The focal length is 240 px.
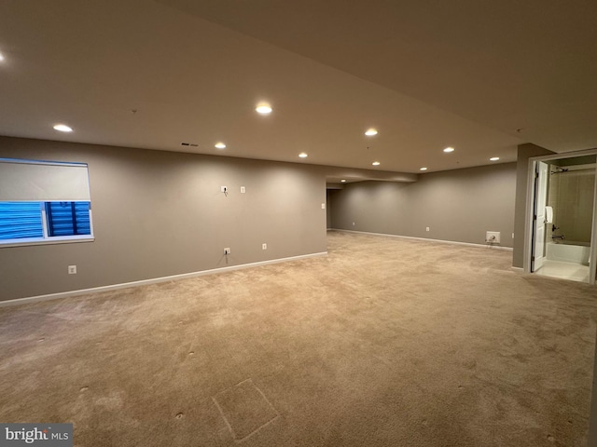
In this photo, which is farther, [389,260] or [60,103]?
[389,260]

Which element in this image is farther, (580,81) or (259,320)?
(259,320)

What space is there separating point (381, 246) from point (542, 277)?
3569 mm

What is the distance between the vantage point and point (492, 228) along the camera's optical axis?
259 inches

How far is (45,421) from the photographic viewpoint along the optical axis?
4.92 ft

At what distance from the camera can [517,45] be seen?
1.24 meters

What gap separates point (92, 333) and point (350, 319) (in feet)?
9.09

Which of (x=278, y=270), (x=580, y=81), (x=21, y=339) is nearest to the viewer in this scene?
(x=580, y=81)

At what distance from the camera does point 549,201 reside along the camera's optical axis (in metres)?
5.30

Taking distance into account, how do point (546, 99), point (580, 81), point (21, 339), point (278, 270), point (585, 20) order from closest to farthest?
point (585, 20), point (580, 81), point (546, 99), point (21, 339), point (278, 270)

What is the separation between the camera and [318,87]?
1.99m

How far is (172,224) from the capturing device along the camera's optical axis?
433 centimetres

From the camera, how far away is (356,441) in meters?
1.33

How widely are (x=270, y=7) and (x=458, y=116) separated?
103 inches

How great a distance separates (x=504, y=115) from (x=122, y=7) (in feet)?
9.92

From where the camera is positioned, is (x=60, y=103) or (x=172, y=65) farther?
(x=60, y=103)

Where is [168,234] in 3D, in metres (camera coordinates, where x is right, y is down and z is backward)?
(-2.32, 0.19, -4.30)

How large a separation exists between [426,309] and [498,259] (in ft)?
12.7

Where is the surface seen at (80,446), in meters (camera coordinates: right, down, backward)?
(-1.21, 1.24, -1.34)

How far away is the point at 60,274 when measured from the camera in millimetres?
3582

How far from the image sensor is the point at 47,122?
2.71 meters

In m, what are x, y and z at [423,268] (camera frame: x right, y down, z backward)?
(2.49, 0.90, -4.82)

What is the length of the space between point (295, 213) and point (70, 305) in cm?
410
